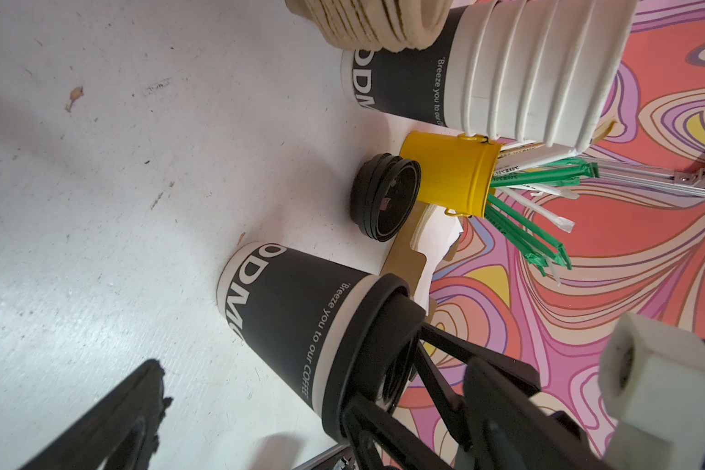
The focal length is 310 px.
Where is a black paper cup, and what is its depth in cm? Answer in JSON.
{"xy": [327, 320], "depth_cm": 15.9}
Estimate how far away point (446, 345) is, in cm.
20.2
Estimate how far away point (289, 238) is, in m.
0.265
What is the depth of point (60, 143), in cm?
12.6
